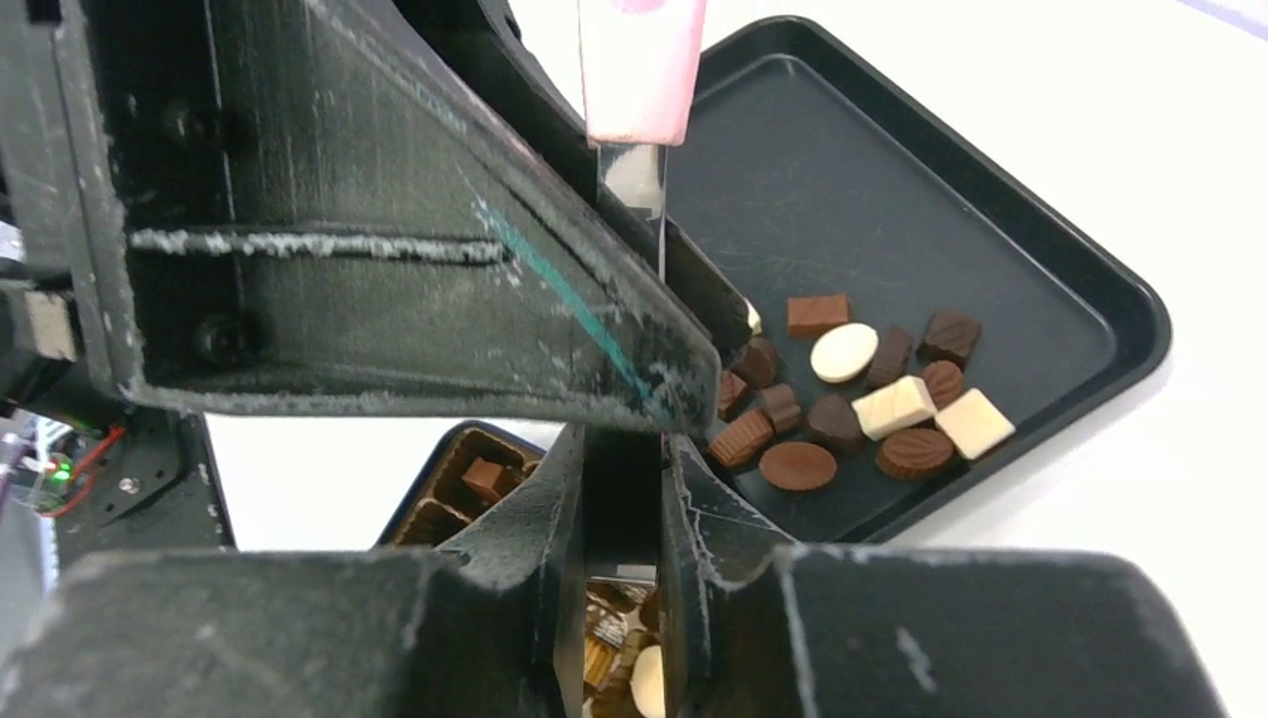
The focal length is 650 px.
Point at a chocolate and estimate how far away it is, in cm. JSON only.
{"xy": [953, 329], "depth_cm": 34.1}
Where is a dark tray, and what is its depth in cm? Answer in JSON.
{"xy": [838, 198], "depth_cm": 41.4}
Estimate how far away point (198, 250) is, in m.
0.088
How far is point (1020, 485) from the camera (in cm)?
31.5
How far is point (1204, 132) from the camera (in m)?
0.372
